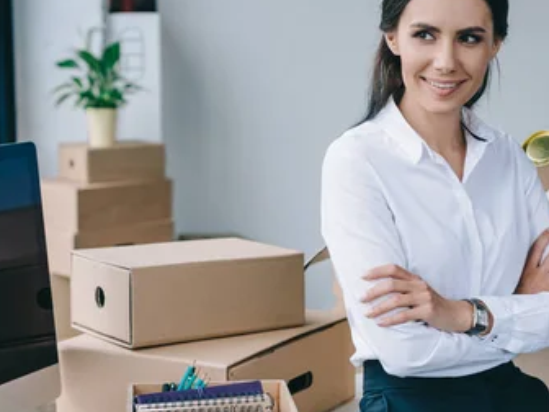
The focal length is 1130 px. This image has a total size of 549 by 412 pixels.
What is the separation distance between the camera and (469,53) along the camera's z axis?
6.06ft

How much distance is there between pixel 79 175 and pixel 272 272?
2495 mm

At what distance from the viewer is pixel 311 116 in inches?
213

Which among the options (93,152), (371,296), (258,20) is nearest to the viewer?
(371,296)

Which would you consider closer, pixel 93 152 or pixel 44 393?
pixel 44 393

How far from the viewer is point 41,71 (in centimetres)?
518

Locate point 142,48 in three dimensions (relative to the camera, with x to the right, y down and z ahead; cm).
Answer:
(-59, -71, 513)

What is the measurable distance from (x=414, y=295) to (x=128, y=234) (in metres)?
2.89

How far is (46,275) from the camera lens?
185 centimetres

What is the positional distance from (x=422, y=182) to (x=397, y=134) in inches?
3.7

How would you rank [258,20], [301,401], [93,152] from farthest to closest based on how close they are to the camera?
[258,20], [93,152], [301,401]

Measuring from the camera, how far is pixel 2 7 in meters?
4.90

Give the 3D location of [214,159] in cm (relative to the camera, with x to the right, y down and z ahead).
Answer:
(-29, -22, 542)

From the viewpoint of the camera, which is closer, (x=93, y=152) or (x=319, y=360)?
(x=319, y=360)

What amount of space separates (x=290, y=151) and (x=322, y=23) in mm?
618

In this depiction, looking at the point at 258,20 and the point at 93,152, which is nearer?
the point at 93,152

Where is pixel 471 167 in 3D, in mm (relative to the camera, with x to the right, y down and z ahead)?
(327, -64, 1899)

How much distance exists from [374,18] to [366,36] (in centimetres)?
9

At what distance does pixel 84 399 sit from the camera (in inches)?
76.7

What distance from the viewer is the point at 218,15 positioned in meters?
5.32

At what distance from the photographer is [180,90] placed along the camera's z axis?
5.38m

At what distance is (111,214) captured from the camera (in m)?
4.42

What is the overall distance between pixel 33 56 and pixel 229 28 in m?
0.92
